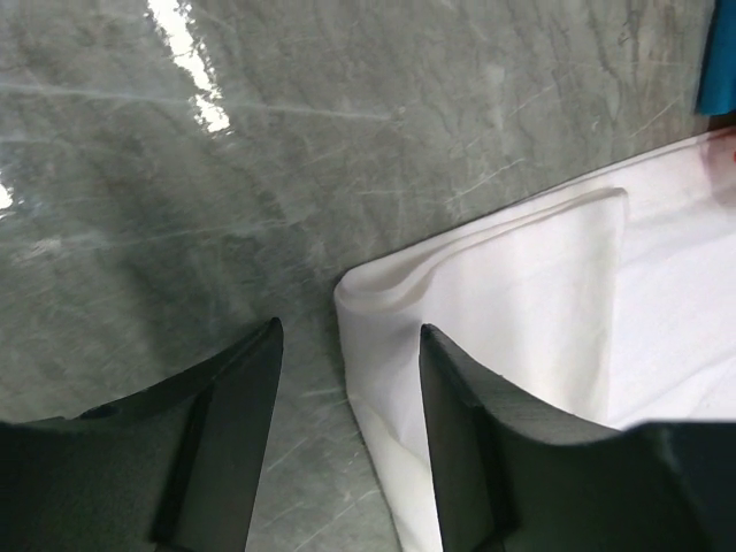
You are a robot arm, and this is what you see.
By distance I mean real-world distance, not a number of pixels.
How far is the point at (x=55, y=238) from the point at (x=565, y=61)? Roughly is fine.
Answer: 7 in.
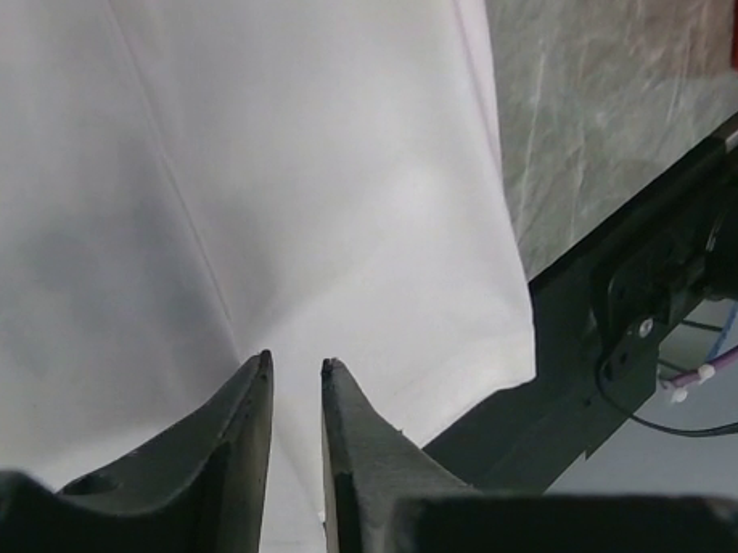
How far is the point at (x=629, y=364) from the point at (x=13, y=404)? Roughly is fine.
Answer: 11 in.
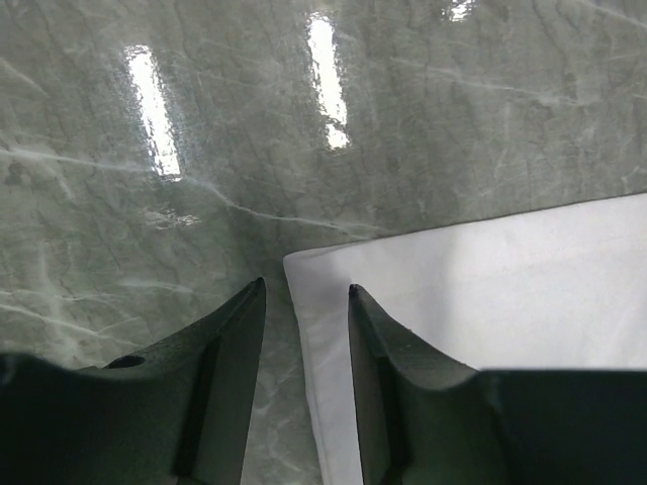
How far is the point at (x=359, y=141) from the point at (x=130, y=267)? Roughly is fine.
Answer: 4 in.
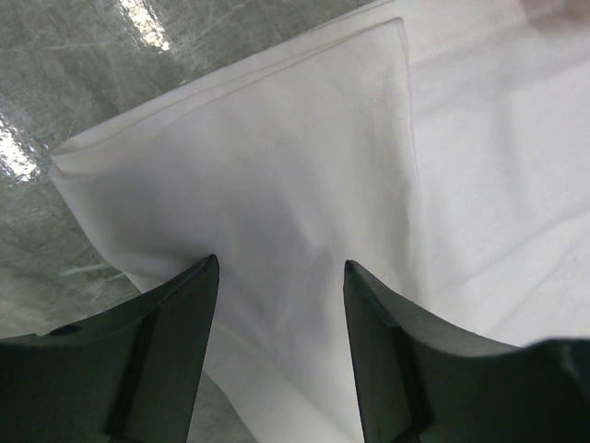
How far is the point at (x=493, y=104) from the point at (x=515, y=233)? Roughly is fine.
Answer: 3 in.
